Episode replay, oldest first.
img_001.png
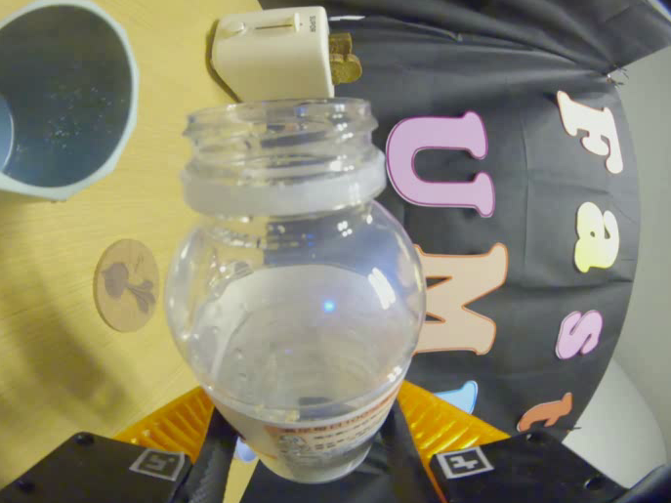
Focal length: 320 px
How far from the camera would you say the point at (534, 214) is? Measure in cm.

82

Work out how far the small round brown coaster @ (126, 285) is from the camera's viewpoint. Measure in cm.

21

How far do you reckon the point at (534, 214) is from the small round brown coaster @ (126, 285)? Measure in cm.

98

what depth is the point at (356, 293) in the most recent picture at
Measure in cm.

7

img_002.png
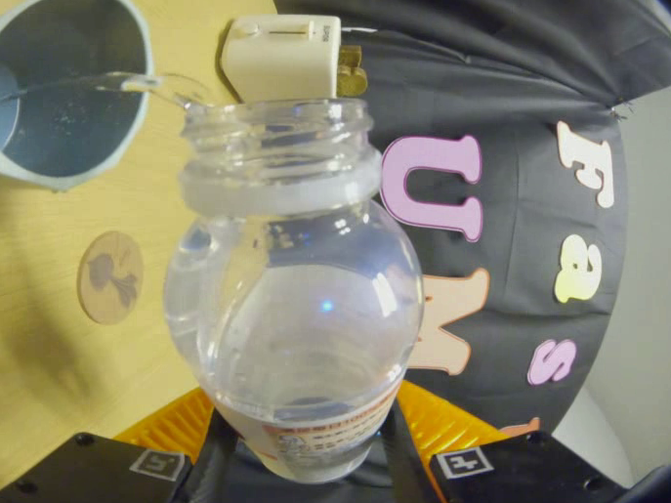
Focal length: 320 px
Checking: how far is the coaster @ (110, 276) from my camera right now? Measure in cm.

20

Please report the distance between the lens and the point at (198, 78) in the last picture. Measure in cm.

30

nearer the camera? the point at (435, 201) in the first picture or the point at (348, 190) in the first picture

point at (348, 190) in the first picture

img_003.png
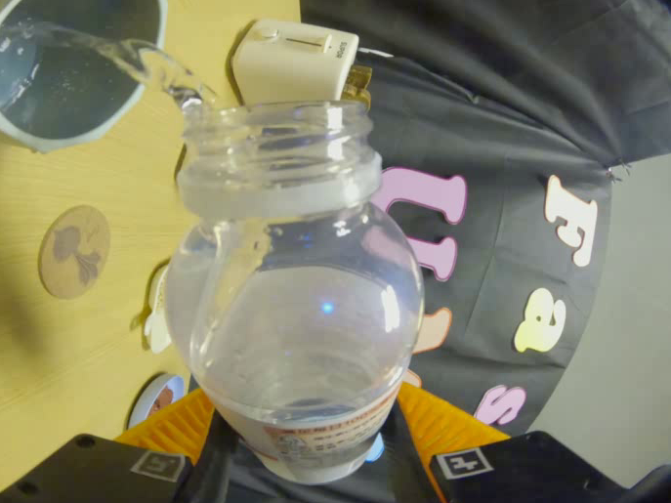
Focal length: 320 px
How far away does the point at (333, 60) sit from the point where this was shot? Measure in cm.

34

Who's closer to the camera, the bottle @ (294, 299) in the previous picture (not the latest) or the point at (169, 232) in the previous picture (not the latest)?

bottle @ (294, 299) in the previous picture (not the latest)

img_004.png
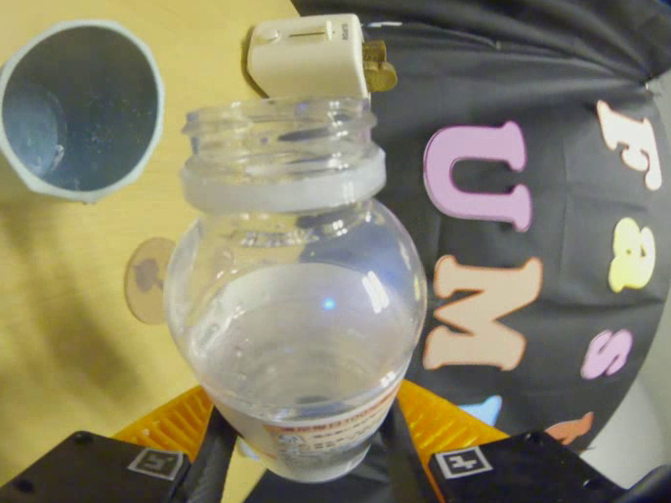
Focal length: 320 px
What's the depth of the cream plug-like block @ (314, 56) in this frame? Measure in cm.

34

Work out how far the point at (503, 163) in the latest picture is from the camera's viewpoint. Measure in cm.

78

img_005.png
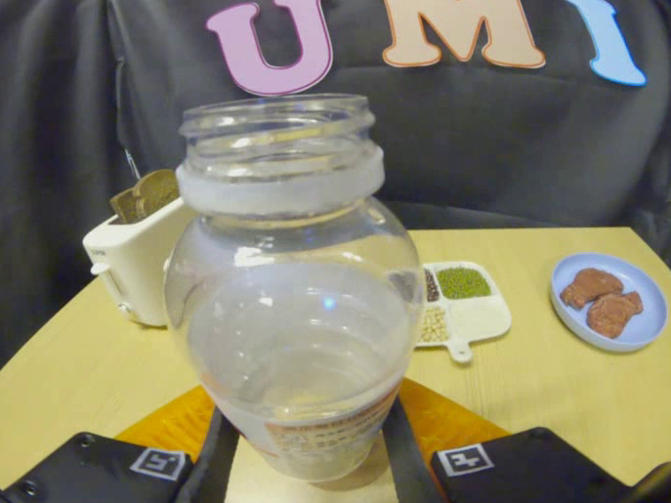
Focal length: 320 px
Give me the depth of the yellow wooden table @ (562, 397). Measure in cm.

22

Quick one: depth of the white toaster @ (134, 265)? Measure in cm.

34

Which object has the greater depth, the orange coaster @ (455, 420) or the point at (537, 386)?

point at (537, 386)

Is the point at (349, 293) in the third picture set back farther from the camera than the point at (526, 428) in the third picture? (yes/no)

no

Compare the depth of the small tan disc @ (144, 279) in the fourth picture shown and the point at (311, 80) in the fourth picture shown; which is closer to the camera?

small tan disc @ (144, 279) in the fourth picture shown

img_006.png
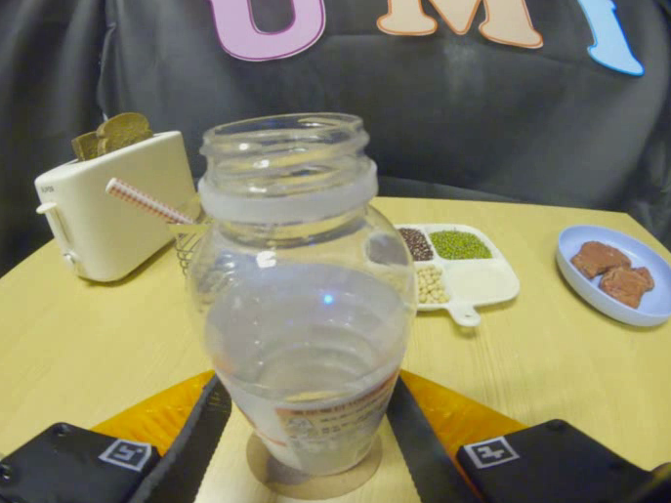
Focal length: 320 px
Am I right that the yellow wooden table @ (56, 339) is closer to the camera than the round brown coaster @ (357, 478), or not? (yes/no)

no

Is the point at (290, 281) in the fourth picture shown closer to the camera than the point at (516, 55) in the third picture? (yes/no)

yes

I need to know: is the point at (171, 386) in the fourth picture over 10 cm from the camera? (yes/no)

yes

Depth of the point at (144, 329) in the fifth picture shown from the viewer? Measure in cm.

40

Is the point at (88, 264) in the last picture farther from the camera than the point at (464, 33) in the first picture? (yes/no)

no

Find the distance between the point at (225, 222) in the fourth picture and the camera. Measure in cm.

7

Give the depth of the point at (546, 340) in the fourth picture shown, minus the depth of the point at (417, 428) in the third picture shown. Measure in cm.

66

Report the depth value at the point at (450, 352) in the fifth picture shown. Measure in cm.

30

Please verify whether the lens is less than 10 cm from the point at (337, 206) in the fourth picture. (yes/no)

yes

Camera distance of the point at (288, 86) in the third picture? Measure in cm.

37

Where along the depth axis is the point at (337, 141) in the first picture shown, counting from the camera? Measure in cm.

6

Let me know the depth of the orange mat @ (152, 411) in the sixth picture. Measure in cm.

9

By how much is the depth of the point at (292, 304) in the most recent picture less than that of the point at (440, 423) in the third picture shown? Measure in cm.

3

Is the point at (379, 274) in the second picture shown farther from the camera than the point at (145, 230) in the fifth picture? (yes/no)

no

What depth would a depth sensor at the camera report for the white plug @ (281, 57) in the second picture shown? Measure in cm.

33

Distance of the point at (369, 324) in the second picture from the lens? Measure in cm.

7

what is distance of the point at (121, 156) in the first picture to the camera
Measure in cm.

21

